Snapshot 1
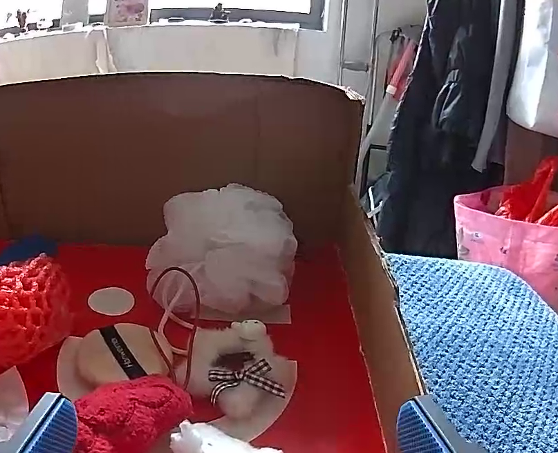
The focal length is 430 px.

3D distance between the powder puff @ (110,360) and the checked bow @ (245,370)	7.1 cm
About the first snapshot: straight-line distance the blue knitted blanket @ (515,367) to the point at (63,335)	29.0 cm
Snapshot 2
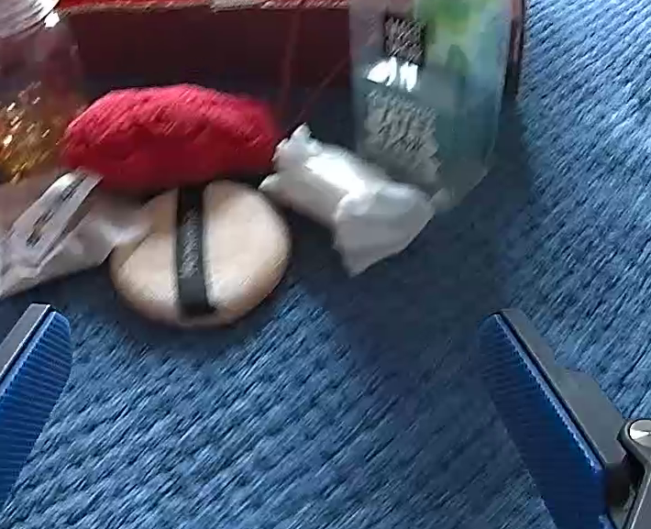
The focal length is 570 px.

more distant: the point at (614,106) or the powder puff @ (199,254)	The point at (614,106)
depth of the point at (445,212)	18.5 cm
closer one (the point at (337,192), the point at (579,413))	The point at (579,413)
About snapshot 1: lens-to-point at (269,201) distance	27.8 cm
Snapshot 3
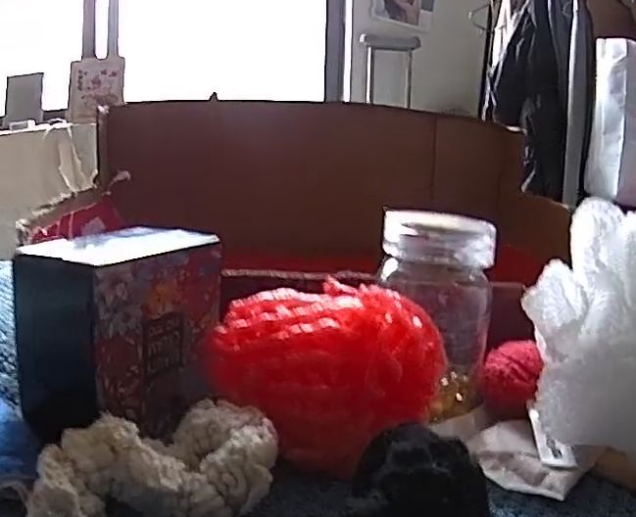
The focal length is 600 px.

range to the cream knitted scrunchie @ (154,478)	13.1 cm
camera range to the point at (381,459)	13.8 cm
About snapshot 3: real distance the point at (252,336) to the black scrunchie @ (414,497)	8.4 cm
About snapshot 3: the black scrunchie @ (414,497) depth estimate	12.2 cm
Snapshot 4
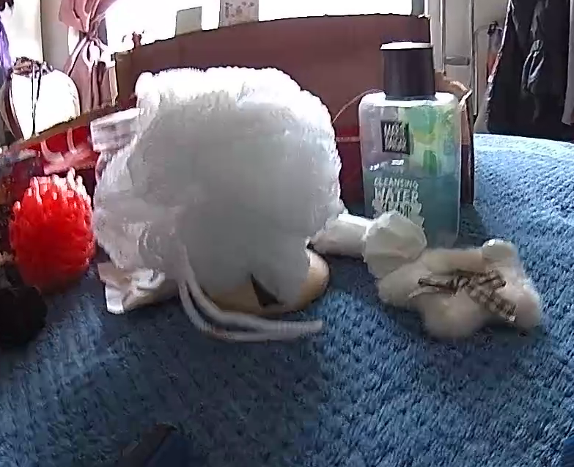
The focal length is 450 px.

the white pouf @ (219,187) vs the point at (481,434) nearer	The point at (481,434)
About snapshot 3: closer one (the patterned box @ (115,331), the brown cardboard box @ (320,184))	The patterned box
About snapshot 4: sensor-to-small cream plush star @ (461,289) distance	15.0 cm
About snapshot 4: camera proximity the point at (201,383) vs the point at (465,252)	The point at (201,383)
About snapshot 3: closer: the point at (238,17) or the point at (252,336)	The point at (252,336)
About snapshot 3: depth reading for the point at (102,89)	187.8 cm
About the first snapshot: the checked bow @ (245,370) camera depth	20.6 cm
